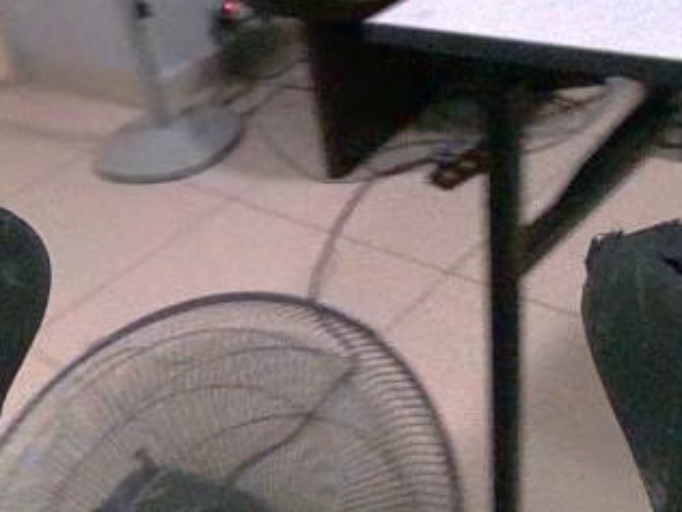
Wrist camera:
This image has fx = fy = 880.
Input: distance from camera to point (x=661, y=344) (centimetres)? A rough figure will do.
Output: 9 cm.
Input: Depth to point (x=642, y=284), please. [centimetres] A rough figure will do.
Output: 9 cm.
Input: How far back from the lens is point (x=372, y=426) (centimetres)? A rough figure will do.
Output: 68 cm.
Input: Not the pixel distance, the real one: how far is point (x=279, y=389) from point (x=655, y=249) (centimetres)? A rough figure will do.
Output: 60 cm.
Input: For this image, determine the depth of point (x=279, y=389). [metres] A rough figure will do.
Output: 0.68 m.
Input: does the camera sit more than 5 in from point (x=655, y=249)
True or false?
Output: False.
